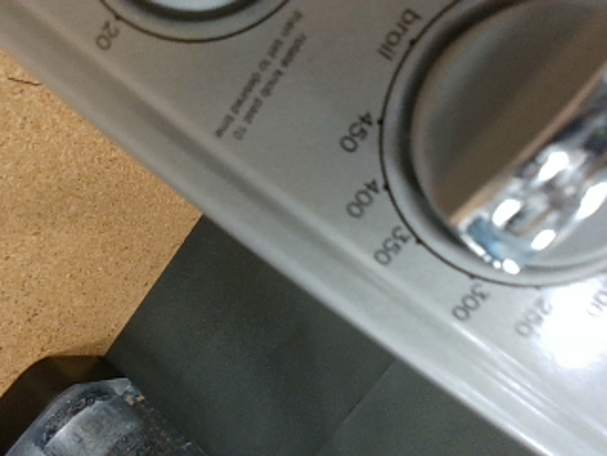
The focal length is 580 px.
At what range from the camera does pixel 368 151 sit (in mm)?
84

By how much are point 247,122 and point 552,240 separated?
1.82 inches

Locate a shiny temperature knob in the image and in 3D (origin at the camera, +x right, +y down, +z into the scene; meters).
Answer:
[497,130], at (0.022, -0.011, 0.070)

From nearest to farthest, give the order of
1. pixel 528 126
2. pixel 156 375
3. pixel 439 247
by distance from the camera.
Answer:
1. pixel 528 126
2. pixel 439 247
3. pixel 156 375

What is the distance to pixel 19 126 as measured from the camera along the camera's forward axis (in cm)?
25.3

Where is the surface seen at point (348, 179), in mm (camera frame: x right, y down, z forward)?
(5, -7, 86)

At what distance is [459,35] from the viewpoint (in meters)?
0.079

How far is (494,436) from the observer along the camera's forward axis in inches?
16.41

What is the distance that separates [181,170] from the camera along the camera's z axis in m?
0.091

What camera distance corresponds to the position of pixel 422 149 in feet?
0.257

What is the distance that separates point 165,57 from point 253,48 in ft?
0.046

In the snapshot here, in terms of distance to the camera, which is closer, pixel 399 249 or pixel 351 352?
pixel 399 249

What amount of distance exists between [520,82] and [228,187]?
0.145 feet

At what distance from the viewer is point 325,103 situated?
0.085 meters

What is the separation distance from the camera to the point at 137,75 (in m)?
0.090

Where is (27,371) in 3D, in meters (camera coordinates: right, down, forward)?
(-0.199, 0.102, 0.408)

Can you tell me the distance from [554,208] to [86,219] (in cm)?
32.2

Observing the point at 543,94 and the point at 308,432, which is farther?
the point at 308,432
